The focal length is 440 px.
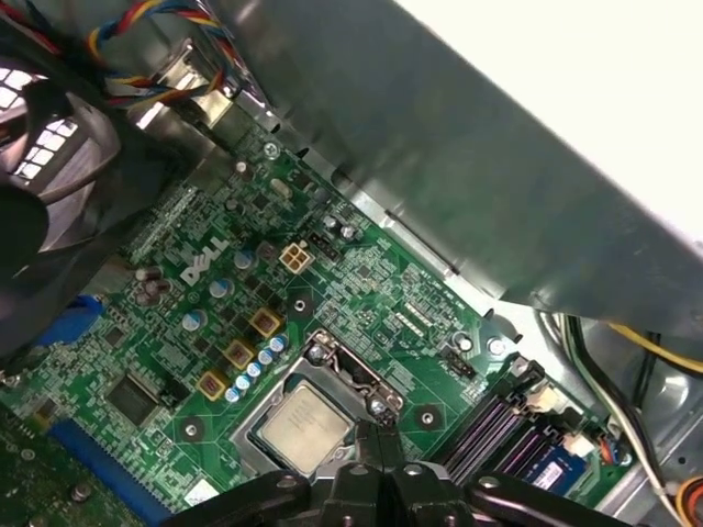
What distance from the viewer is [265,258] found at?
0.192 m

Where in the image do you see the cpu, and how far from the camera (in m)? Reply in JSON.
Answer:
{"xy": [302, 429], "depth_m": 0.189}

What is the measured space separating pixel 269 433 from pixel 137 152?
0.126 meters

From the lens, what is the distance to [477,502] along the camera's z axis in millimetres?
99

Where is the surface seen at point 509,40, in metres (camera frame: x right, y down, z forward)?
(0.019, -0.028, 0.053)

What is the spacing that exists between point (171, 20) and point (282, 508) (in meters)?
0.149

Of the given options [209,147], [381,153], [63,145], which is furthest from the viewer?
[209,147]

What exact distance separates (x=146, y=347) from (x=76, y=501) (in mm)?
64

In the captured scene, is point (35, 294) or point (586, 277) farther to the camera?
point (35, 294)

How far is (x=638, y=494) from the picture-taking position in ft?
0.631

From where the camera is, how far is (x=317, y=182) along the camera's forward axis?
0.197m

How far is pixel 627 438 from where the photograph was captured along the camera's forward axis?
0.182 m

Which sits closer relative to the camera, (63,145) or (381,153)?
(381,153)

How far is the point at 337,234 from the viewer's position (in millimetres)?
195

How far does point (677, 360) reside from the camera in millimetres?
148

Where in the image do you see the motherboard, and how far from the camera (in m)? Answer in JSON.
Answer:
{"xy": [221, 276], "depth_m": 0.197}

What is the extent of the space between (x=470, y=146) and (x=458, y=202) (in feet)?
0.111

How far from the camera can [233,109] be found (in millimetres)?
176

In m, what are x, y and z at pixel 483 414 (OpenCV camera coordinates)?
(0.057, 0.063, 0.187)
